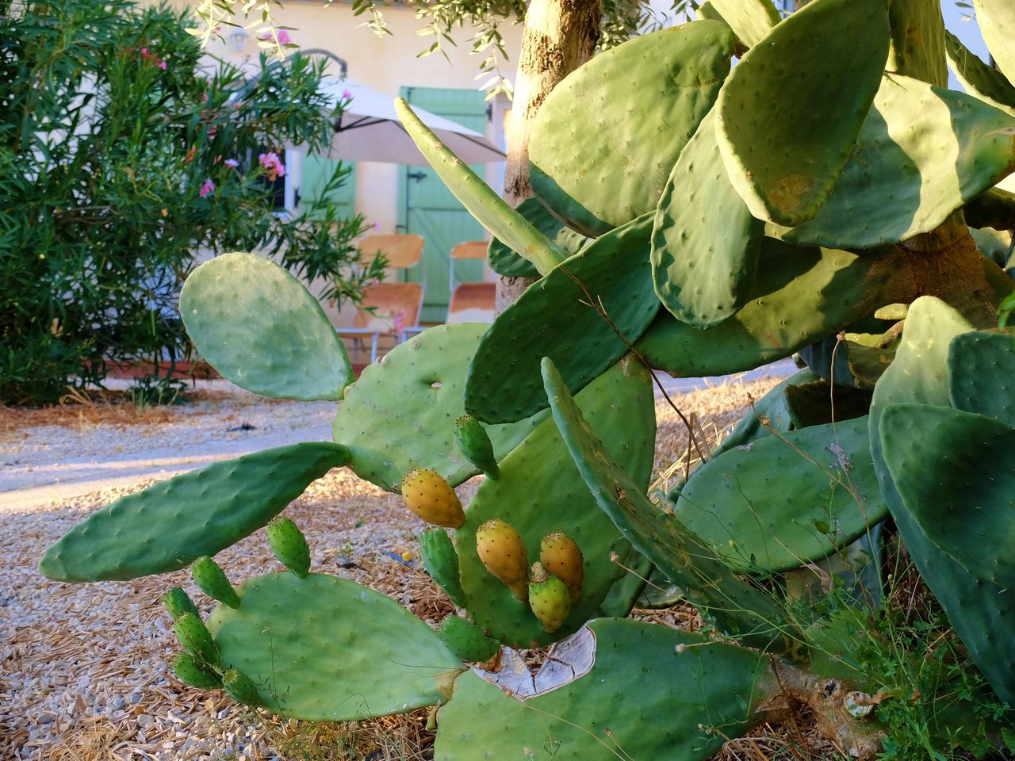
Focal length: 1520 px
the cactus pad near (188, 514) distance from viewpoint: 1.52 meters
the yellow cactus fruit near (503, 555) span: 0.08 meters
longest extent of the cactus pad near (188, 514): 0.32 meters
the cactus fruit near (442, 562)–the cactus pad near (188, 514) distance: 0.28 meters
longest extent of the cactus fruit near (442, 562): 0.08 meters
